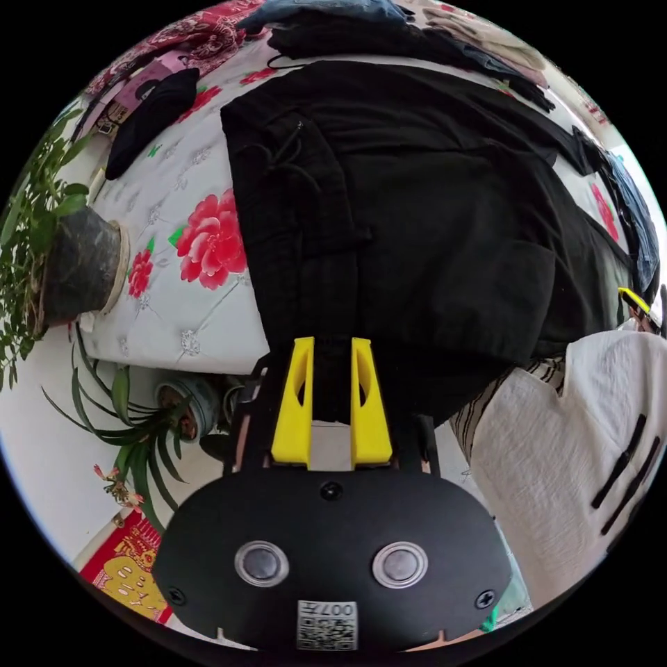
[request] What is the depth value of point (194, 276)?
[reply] around 0.171 meters
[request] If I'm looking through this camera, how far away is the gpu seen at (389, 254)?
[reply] not found
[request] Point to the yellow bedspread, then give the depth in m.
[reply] can't see any yellow bedspread
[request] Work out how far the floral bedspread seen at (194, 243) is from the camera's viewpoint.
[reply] around 0.169 meters
